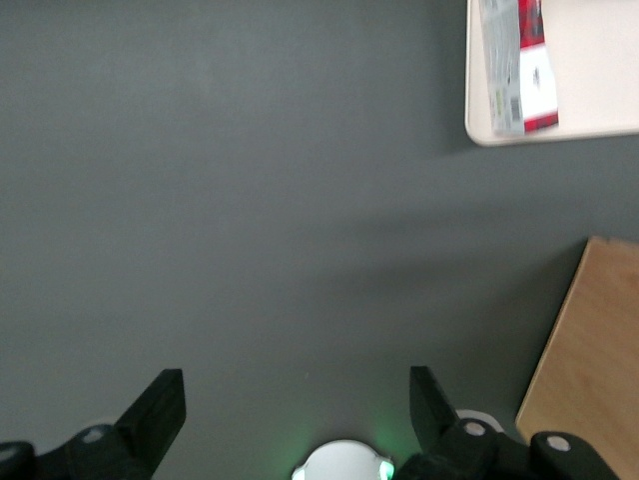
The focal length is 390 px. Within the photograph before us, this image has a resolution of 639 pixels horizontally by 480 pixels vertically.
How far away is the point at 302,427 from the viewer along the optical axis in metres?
0.687

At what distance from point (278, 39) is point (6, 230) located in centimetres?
48.0

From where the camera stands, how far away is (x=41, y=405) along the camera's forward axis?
2.171ft

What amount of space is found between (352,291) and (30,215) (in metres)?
0.490

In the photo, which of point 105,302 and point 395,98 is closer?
point 395,98

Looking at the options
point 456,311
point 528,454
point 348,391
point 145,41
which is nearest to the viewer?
point 528,454

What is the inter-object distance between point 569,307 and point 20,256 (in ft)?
2.784

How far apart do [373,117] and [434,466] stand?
50.3cm

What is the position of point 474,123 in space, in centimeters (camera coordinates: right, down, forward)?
(21.1, -16.8, 53.4)

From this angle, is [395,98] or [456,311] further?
[456,311]

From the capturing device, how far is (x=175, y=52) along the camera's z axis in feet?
1.645

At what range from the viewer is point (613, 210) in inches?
22.80

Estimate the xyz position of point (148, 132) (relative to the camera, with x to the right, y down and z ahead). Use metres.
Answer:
(-0.240, -0.155, 0.531)

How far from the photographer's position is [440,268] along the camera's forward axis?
601 mm

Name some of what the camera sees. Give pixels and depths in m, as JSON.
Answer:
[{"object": "tray", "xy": [599, 71], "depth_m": 0.517}]

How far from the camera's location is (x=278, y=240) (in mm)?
581

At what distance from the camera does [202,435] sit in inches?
27.09

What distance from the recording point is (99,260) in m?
0.584
